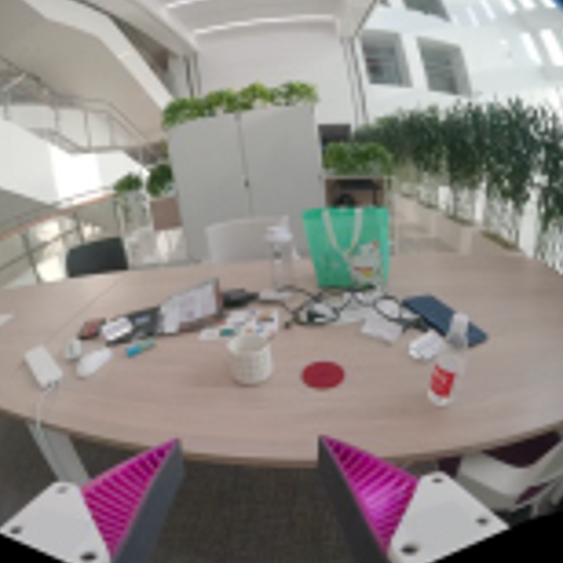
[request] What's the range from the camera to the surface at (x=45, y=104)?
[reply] Its depth is about 11.4 feet.
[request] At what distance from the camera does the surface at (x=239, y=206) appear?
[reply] Estimated at 10.8 feet.
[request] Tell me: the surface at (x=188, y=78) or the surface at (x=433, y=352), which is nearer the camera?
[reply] The surface at (x=433, y=352) is closest.
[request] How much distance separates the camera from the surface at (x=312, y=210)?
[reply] I'd say 3.3 feet.
